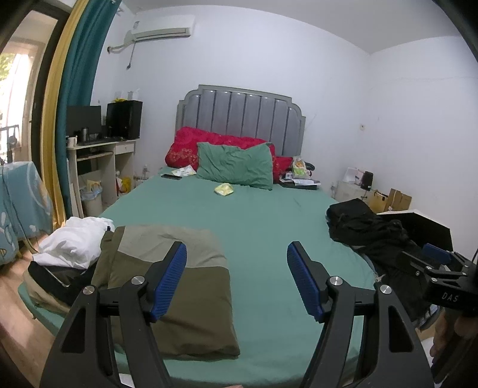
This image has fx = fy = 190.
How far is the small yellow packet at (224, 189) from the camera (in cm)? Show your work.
True size ≈ 11.9 cm
Opposite edges: (214, 192), (232, 187)
Size in pixels = √((232 − 214)² + (192 − 187)²) = 19 px
Depth = focal length × true size ÷ size in pixels = 190 × 11.9 ÷ 19 = 119.0 cm
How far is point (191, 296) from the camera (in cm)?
31.6
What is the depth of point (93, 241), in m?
0.345
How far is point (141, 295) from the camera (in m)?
0.071
